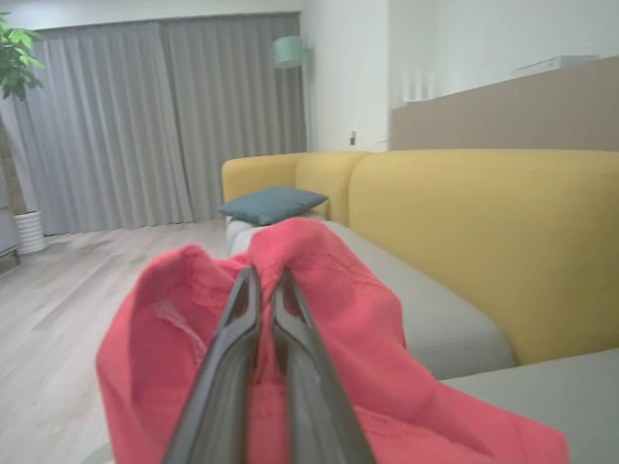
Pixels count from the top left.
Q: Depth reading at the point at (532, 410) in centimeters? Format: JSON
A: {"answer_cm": 43.5}
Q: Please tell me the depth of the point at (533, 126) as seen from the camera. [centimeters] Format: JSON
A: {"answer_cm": 104.8}
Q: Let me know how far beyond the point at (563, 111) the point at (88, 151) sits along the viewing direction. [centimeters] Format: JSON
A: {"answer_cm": 221.8}
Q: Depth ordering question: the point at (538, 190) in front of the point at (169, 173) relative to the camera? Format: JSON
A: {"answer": true}
